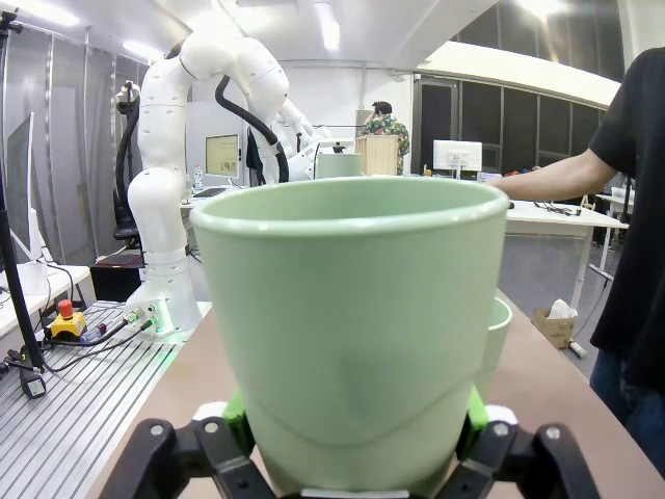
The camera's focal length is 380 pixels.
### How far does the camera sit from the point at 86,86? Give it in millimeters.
3439

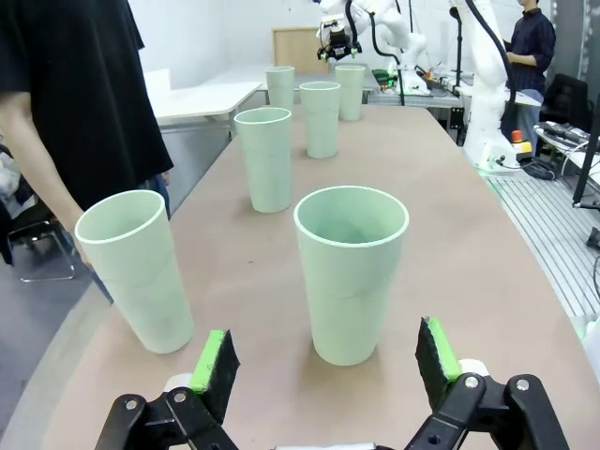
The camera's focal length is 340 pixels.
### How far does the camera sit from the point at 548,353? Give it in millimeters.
299

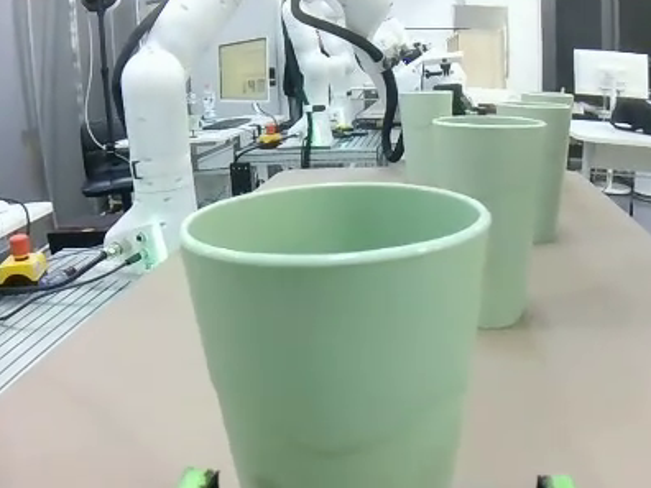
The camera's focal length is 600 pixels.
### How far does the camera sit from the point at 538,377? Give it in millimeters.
377

